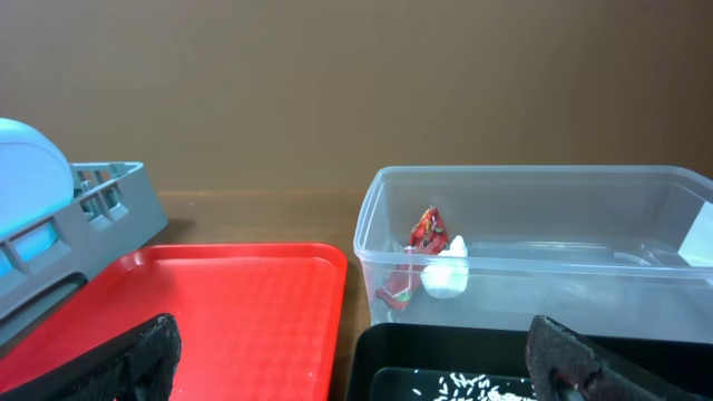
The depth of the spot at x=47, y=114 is 0.664 m.
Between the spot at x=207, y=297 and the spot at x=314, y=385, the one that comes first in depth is the spot at x=314, y=385.
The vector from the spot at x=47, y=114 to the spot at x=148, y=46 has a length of 0.267 m.
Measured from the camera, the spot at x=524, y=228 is 0.419 m away.
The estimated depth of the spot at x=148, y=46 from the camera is 0.579 m.
